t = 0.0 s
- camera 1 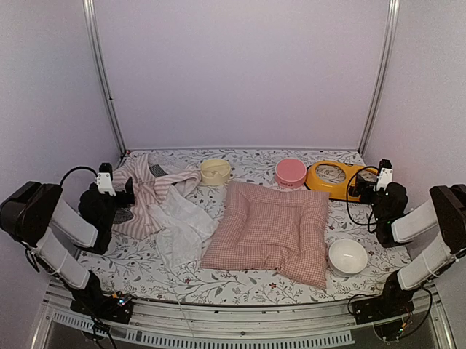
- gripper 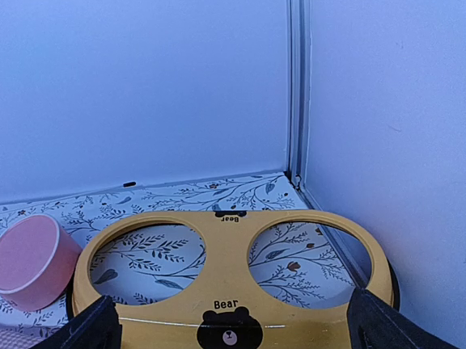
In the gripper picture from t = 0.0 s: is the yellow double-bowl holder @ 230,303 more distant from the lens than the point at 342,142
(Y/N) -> N
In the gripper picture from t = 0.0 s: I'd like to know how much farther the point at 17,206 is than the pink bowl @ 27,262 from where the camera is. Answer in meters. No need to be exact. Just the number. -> 0.18
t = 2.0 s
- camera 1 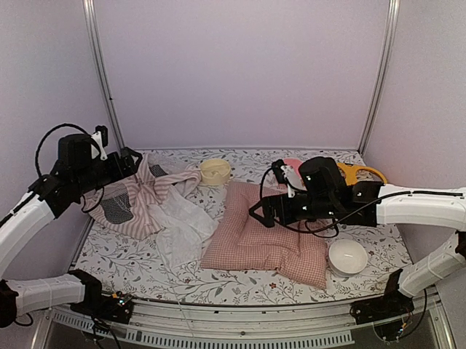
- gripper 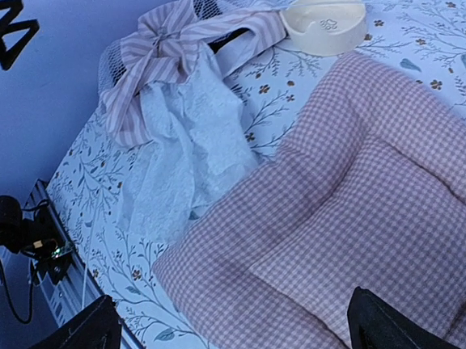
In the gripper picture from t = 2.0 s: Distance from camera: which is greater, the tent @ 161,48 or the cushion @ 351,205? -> tent
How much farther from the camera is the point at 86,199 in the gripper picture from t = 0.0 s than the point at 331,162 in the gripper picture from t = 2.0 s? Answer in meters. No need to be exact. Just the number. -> 0.20
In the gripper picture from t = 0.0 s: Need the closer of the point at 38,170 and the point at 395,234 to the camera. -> point at 395,234
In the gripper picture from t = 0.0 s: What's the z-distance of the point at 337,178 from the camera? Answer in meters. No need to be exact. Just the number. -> 0.39
